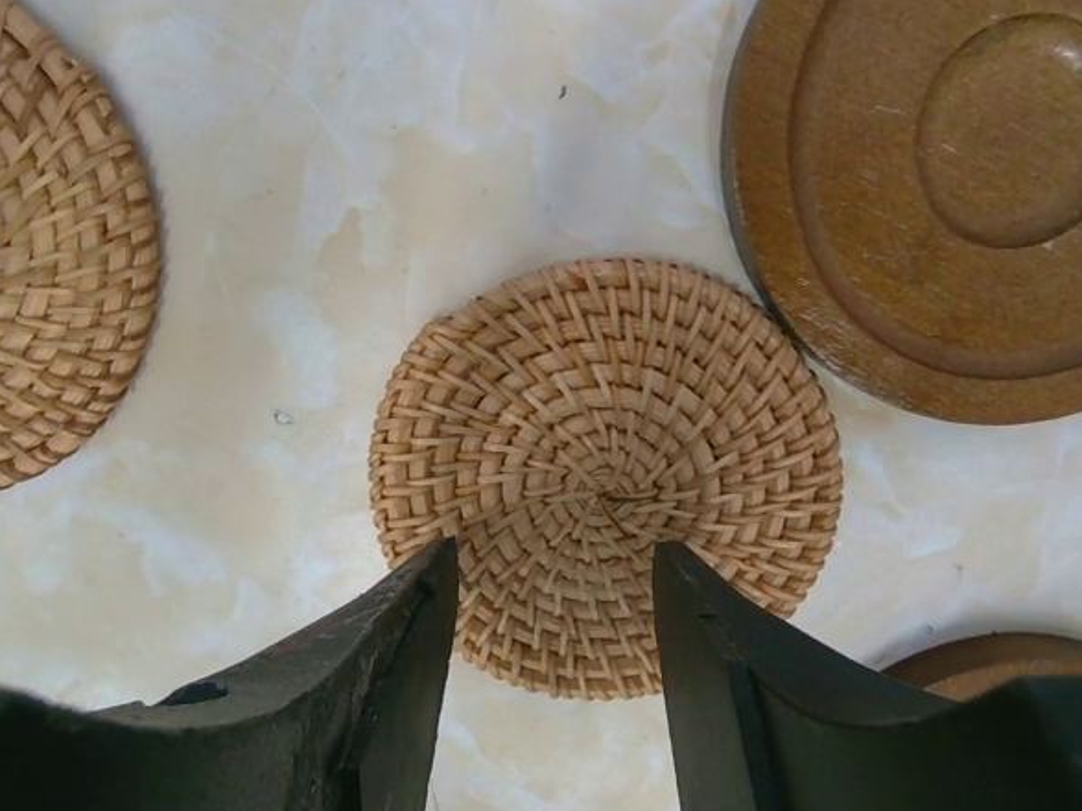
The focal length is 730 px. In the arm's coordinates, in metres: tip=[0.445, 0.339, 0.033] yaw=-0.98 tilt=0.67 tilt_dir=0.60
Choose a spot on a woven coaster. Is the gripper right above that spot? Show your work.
Woven coaster: pixel (70, 253)
Where the gripper would land: (555, 535)
Offset right in the image ≈ -0.096 m
Offset up in the image ≈ 0.057 m
Image right, in the arm's axes = (cos(yaw), sin(yaw)) = (cos(-0.98), sin(-0.98)) = (0.557, -0.830)
Image up, in the arm's axes = (-sin(yaw), cos(yaw)) = (0.830, 0.557)
Move = offset right × image right + offset up × image up = -0.096 × (0.557, -0.830) + 0.057 × (0.830, 0.557) = (-0.006, 0.111) m
Goal = tip + move = (0.445, 0.339) + (-0.006, 0.111) = (0.439, 0.450) m
Length of the move = √((-0.006)² + 0.111²) = 0.111 m
Lined up (within 0.02 m)? 0.111 ≥ 0.02, so no
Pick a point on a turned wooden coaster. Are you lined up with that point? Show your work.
Turned wooden coaster: pixel (961, 669)
Where the gripper would land: (555, 535)
Offset right in the image ≈ 0.090 m
Offset up in the image ≈ -0.030 m
Image right, in the arm's axes = (cos(yaw), sin(yaw)) = (cos(-0.98), sin(-0.98)) = (0.557, -0.830)
Image up, in the arm's axes = (-sin(yaw), cos(yaw)) = (0.830, 0.557)
Move = offset right × image right + offset up × image up = 0.090 × (0.557, -0.830) + (-0.030) × (0.830, 0.557) = (0.025, -0.091) m
Goal = tip + move = (0.445, 0.339) + (0.025, -0.091) = (0.470, 0.248) m
Length of the move = √(0.025² + (-0.091)²) = 0.094 m
Lined up (within 0.02 m)? 0.094 ≥ 0.02, so no
